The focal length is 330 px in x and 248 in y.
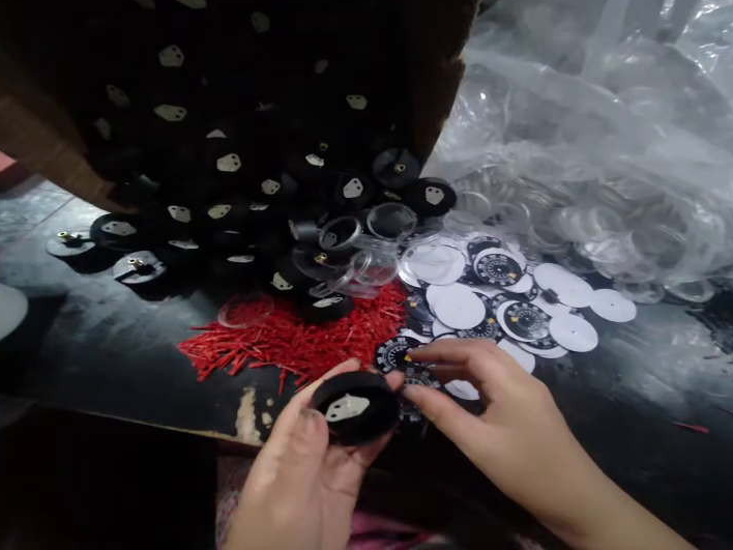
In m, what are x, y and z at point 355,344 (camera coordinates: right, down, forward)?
(-0.008, 0.077, 0.278)

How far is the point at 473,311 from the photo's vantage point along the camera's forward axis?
29.7cm

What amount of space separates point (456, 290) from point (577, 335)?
122 mm

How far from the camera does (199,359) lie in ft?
0.94

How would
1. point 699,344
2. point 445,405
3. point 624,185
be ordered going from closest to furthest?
point 445,405 → point 699,344 → point 624,185

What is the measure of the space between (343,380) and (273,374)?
112 mm

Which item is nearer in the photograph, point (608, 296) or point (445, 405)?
point (445, 405)

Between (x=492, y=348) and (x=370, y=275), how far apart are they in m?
0.15

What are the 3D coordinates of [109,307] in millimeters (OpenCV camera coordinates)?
(-232, 40, 321)

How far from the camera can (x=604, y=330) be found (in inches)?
11.80

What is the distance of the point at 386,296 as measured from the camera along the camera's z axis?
1.019 feet

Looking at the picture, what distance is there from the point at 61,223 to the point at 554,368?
53.0 cm

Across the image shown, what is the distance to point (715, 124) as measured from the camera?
301 mm

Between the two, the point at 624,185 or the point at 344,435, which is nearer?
the point at 344,435

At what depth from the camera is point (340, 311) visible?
28.3 centimetres

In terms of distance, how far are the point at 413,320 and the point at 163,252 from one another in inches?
10.01

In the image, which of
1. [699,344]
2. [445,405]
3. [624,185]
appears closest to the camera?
[445,405]

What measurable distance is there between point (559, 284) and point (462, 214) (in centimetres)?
13.7

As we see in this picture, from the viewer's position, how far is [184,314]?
313mm

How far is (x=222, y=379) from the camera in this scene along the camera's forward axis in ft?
0.92

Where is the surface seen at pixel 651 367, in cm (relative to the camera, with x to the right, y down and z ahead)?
(25.2, 11.0, 28.1)

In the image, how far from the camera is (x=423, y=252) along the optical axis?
323 millimetres
